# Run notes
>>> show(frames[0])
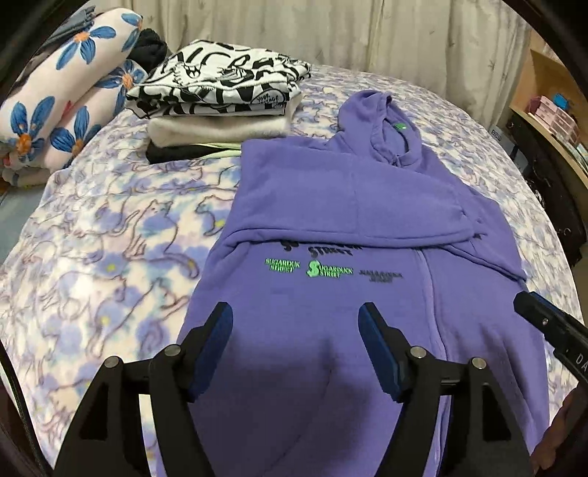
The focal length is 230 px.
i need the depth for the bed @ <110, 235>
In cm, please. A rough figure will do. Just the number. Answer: 23
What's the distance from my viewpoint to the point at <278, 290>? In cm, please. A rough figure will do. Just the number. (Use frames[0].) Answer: 21
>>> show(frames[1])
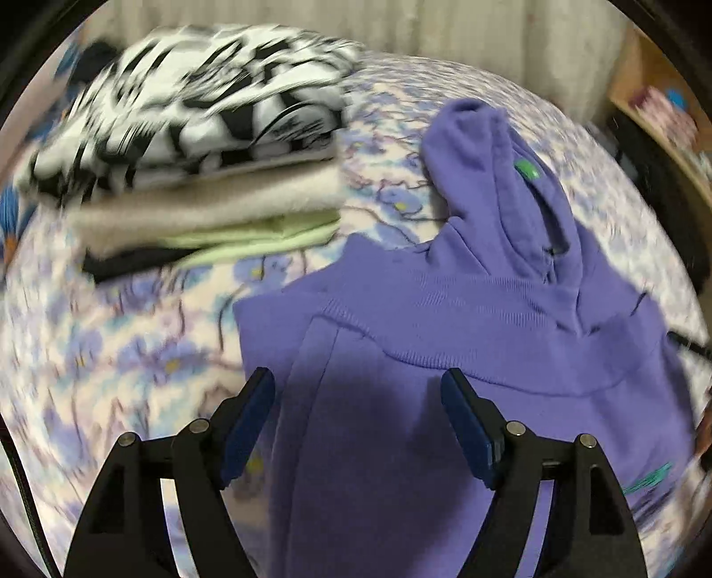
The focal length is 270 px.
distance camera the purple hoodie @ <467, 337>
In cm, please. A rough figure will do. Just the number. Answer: 15
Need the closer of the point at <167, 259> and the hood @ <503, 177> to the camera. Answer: point at <167, 259>
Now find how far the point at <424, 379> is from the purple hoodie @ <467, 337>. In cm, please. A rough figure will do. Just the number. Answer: 4
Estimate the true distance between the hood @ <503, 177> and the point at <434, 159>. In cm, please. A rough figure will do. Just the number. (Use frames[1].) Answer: 8
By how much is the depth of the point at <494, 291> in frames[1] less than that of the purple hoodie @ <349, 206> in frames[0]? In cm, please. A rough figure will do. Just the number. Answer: 9
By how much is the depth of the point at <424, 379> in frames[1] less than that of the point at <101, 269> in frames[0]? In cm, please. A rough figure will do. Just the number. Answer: 7
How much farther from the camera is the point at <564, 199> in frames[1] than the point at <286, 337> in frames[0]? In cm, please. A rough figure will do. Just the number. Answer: 7
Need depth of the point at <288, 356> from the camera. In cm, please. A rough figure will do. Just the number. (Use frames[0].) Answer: 17
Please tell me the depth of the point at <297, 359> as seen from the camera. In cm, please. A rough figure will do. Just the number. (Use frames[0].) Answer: 17
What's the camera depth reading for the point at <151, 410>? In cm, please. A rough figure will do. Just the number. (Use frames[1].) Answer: 14
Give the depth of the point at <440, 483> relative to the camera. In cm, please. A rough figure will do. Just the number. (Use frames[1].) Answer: 11
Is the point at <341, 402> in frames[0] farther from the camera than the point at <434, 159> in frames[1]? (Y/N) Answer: N
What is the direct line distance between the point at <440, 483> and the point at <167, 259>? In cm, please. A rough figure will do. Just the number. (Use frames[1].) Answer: 26
